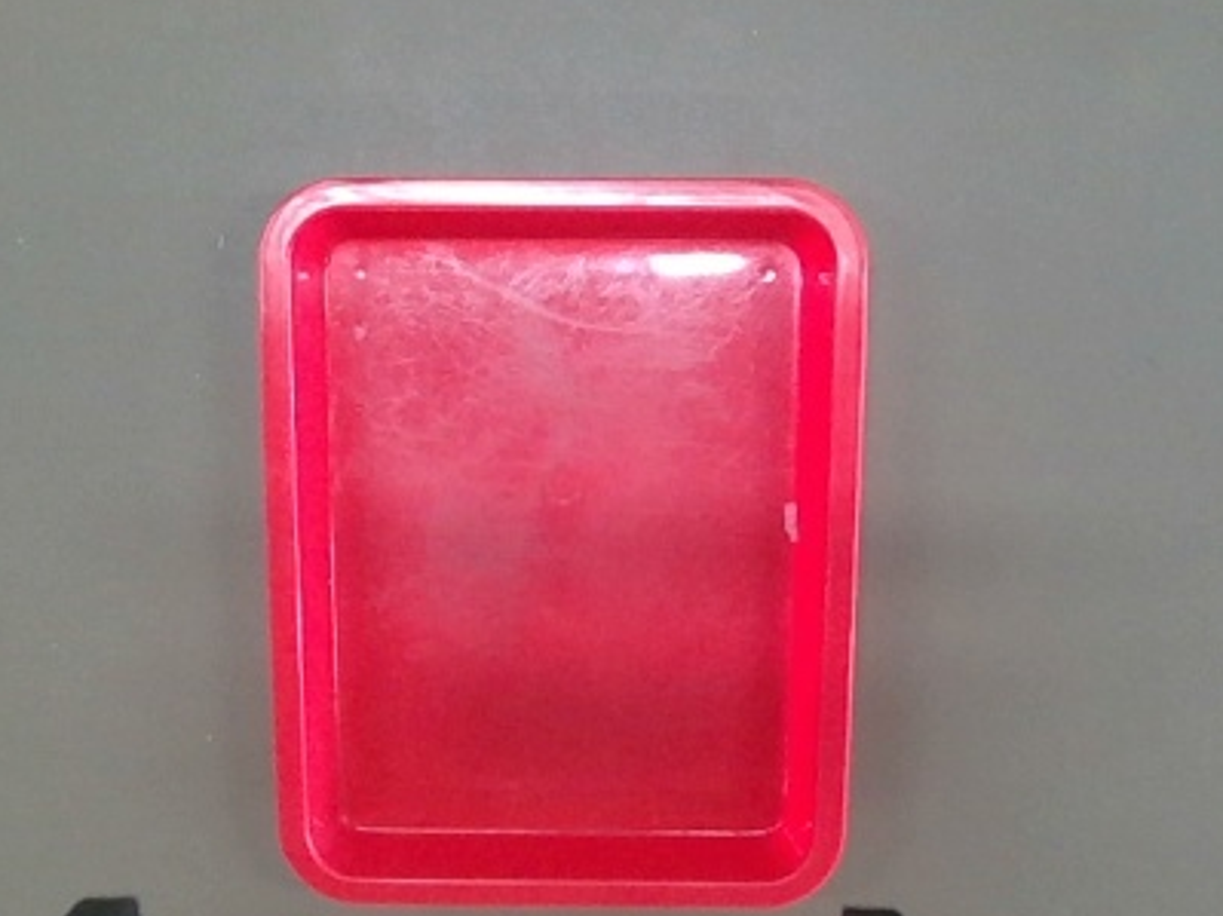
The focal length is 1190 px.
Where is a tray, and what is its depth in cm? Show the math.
Pixel: (562, 402)
Edges: (562, 182), (562, 902)
Apparent size = 902 - 182 = 720 px
Actual size: about 32.9 cm
Depth = focal length * actual size / apparent size = 1190 * 32.9 / 720 = 54.4 cm
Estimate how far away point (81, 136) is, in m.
0.536
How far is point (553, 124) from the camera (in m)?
0.532
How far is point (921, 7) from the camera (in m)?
0.522
